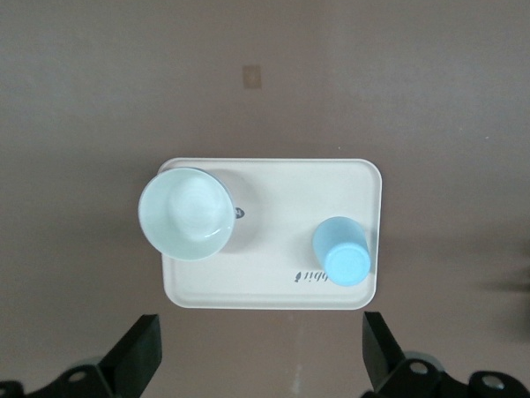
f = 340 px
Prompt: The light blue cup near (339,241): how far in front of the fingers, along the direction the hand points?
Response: 24.6 centimetres along the approach axis.

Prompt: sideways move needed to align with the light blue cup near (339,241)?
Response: From here, 7.6 centimetres right.

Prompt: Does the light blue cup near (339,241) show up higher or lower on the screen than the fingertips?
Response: The light blue cup near (339,241) is higher in the image.

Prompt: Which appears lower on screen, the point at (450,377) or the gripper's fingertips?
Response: The point at (450,377) is lower in the photo.

